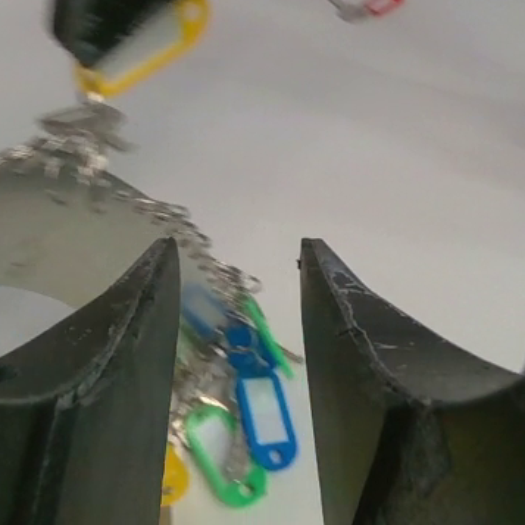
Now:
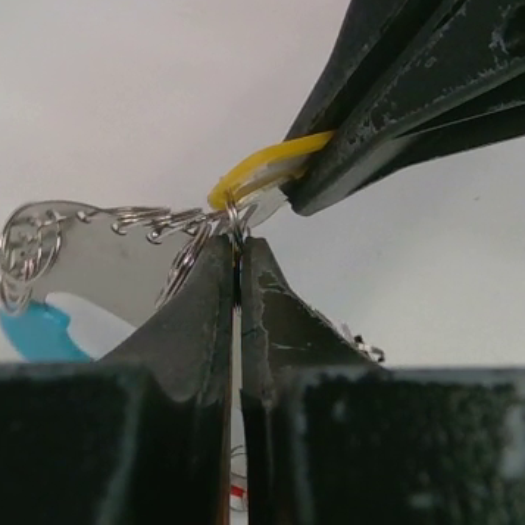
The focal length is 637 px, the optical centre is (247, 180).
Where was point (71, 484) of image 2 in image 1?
on the gripper
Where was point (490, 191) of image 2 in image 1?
[345, 171]
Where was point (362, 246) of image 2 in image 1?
[237, 217]
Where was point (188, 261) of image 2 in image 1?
moved
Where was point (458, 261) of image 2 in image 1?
[319, 226]
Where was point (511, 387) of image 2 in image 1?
on the gripper
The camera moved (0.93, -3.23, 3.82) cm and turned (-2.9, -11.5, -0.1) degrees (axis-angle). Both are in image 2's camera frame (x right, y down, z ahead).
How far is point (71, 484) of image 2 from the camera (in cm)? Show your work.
In image 1: it moves with the camera, so can't triangulate
Estimated depth ≈ 3.0 cm
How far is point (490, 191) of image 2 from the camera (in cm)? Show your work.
In image 1: (345, 171)
Lens distortion: small
Corrected for the turn = (345, 171) rotated by (2.9, 11.5, 0.1) degrees = (482, 138)
Disparity in y = 138 - 191 = -53 px
Pixels from centre = 138 - 180 = -42 px
Depth = (focal length · move down - pixels from centre · move ahead) / disparity = (637 · (-3.23) - (-42) · 3.82) / (-53) = (-2057.51 - (-160.44)) / (-53) = -1897.07 / (-53) = 35.8 cm
